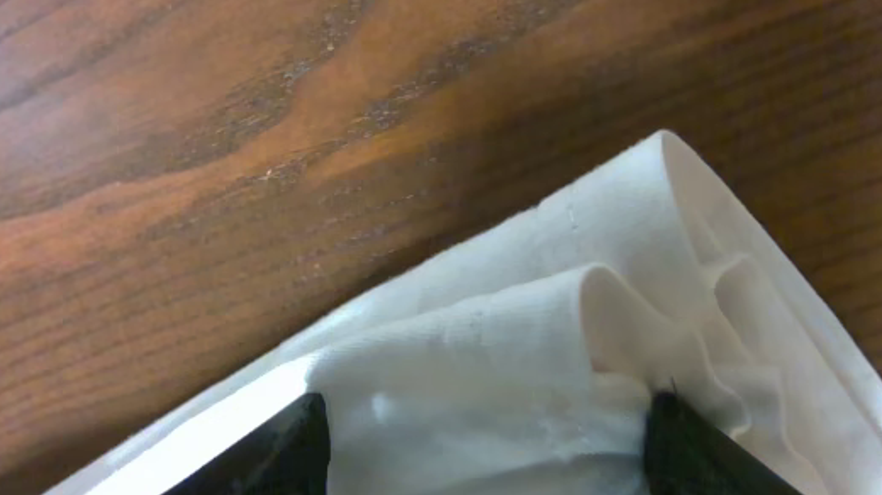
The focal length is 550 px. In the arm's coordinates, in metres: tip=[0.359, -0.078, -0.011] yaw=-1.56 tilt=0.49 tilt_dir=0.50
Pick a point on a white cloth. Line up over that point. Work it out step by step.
White cloth: at (487, 367)
Going straight down, the gripper lands at: (490, 440)
Gap right in the picture ≈ 0.000 m
Gap up in the picture ≈ 0.014 m
Picture right, in the arm's axes = (cos(yaw), sin(yaw)) = (cos(-1.56), sin(-1.56)) = (0.011, -1.000)
Picture up, in the arm's axes = (-sin(yaw), cos(yaw)) = (1.000, 0.011)
Move = gap right * picture right + gap up * picture up = 0.000 * (0.011, -1.000) + 0.014 * (1.000, 0.011) = (0.014, 0.000) m
Target = tip + move = (0.359, -0.078) + (0.014, 0.000) = (0.373, -0.078) m
Length of the move = sqrt(0.014^2 + 0.000^2) = 0.014 m
Lined up already (within 0.02 m)? 0.014 < 0.02, so yes
